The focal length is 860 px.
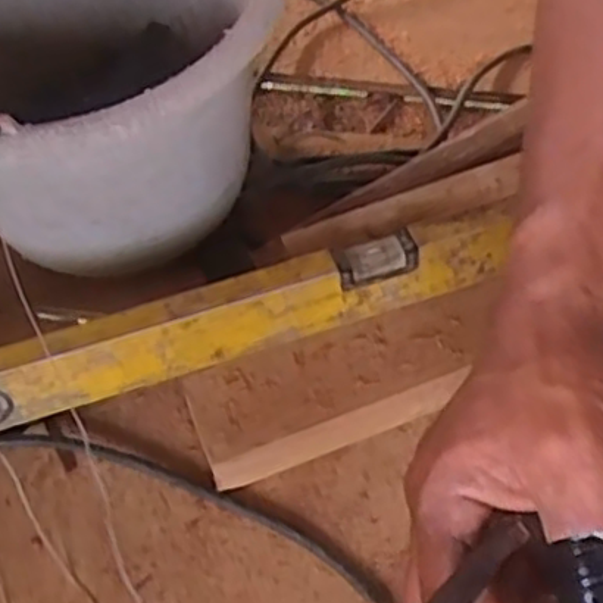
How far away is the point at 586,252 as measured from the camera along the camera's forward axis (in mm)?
342

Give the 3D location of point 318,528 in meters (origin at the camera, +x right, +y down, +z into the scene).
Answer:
(0.009, 0.129, 0.506)

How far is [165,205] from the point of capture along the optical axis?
1.722 ft

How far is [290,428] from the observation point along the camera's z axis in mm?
493

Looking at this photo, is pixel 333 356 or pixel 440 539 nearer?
pixel 440 539

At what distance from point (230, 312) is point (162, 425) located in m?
0.100

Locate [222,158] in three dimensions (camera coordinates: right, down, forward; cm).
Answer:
(-4.9, -8.9, 53.3)

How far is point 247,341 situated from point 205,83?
6.29 inches

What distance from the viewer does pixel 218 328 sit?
49.3cm

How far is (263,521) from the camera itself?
506mm

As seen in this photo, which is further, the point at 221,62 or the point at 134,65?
the point at 134,65

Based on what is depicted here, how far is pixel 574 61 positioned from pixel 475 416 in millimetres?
155

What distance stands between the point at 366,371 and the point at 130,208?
0.553 ft

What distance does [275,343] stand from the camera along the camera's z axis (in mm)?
521

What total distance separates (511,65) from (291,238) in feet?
0.939

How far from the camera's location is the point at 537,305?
0.338 m

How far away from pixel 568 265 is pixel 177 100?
0.200m

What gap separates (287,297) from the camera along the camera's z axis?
0.495 m

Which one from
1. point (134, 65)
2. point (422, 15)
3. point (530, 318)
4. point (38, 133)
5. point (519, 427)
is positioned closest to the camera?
point (519, 427)

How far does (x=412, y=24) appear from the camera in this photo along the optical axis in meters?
0.745

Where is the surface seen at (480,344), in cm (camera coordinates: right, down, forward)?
(10.6, 2.5, 52.5)

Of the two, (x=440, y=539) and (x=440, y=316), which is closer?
(x=440, y=539)

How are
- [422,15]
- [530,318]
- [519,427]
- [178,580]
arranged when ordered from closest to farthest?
[519,427], [530,318], [178,580], [422,15]
